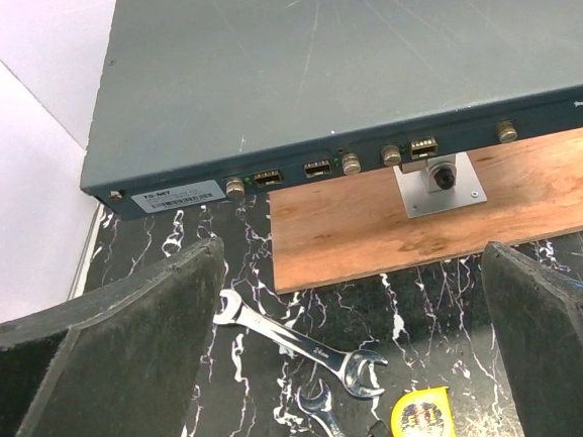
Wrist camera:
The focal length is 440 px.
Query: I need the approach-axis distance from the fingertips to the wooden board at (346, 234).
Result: 23 centimetres
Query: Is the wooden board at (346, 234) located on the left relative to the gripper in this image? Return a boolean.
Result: true
